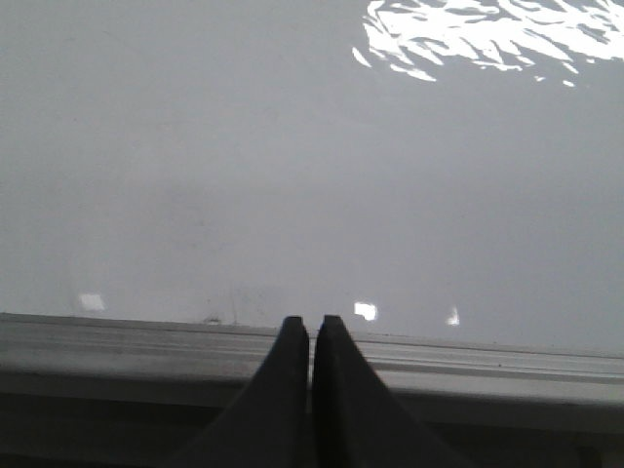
Say the depth of the spot at (x=333, y=452). Answer: 6.8 centimeters
Estimate how far from the lens the spot at (x=602, y=298) is. Answer: 16.3 centimeters
does the spot at (x=104, y=204) exceed 40 centimeters in distance from the camera Answer: no
Distance of the spot at (x=552, y=337) from camera < 10 centimeters? Answer: no
I'd like to know the distance between the spot at (x=446, y=225) and the spot at (x=578, y=246). Answer: 4.5 centimeters
Tell me the distance from the camera to the spot at (x=446, y=225). Answer: 17.0 centimeters
